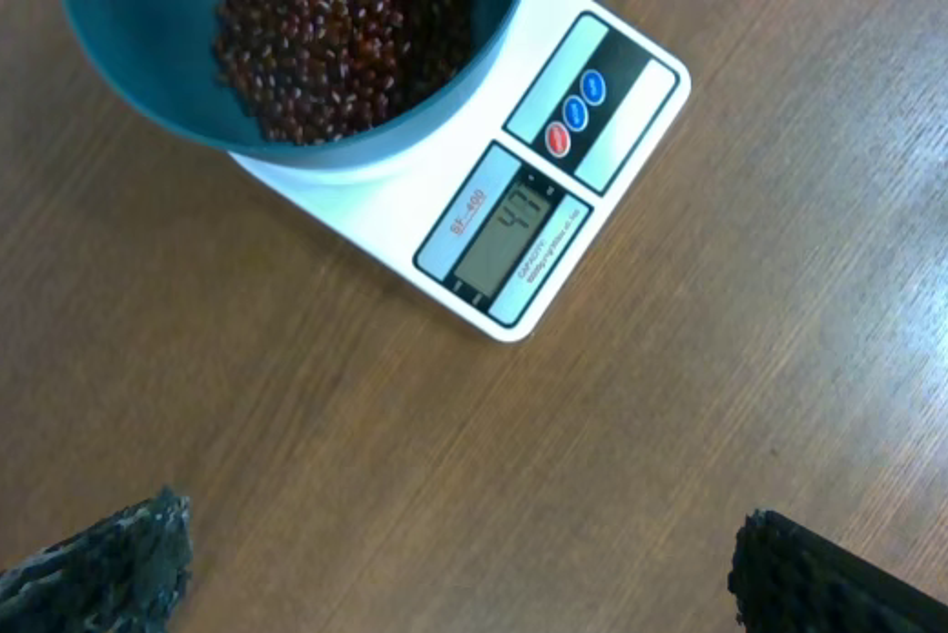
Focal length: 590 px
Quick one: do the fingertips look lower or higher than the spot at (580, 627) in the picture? higher
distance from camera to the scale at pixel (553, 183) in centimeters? 26.9
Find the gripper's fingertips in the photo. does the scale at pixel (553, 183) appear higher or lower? higher
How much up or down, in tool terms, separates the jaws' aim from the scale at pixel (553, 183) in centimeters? 1.3 up
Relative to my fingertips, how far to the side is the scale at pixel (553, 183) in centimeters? 3.7 right
